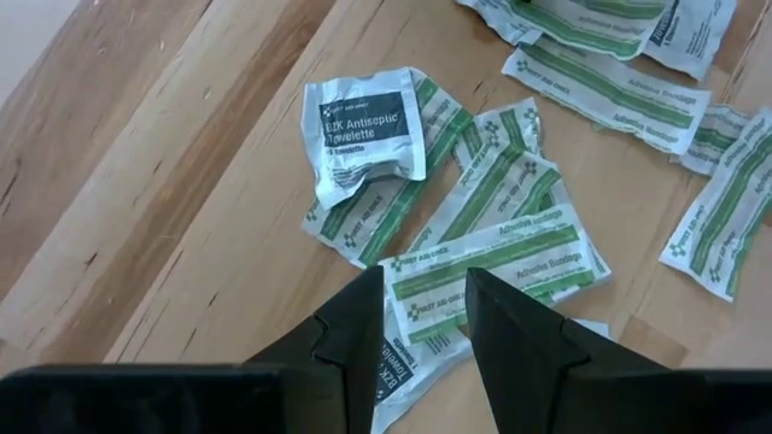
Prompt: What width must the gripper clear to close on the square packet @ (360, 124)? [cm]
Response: 4.9 centimetres

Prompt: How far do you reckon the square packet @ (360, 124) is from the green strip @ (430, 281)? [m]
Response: 0.071 metres

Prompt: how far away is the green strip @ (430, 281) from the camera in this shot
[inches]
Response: 6.3 inches

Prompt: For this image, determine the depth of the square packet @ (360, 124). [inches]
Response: 6.5 inches

